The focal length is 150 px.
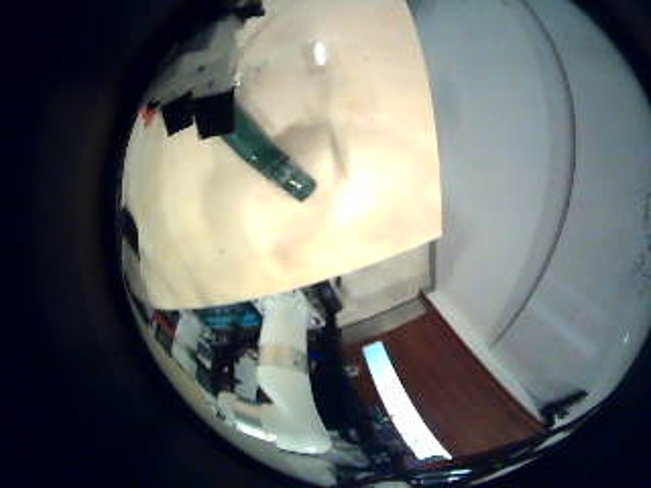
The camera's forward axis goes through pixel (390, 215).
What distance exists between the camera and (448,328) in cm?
109.5

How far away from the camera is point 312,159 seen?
18.3 cm

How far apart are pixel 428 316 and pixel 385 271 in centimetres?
64.3

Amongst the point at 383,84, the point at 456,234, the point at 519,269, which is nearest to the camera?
the point at 383,84

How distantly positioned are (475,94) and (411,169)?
0.633m

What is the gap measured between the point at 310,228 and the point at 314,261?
5.9 cm

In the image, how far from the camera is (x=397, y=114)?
20.5 cm

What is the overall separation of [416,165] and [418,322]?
1505 mm

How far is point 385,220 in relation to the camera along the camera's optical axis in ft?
0.840

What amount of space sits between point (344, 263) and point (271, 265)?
0.126m

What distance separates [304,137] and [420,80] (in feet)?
0.664

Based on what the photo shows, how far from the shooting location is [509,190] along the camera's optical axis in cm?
54.2

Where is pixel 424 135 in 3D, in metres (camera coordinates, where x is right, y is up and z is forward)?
(0.055, 0.132, 0.232)

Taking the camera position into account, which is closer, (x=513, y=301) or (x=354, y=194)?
(x=354, y=194)

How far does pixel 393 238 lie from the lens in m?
0.275

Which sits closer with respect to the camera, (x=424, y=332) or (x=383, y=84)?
(x=383, y=84)

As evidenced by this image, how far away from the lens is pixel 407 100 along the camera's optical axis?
0.662 ft

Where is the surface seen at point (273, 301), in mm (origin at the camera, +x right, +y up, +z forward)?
(-254, -188, 248)

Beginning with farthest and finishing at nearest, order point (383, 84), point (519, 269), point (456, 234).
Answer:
point (456, 234) > point (519, 269) > point (383, 84)

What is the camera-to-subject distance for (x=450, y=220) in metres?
0.998

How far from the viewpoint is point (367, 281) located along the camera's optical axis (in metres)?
1.207

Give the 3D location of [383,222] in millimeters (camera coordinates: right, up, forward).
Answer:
(-13, -13, 256)

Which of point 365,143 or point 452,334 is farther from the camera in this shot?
point 452,334
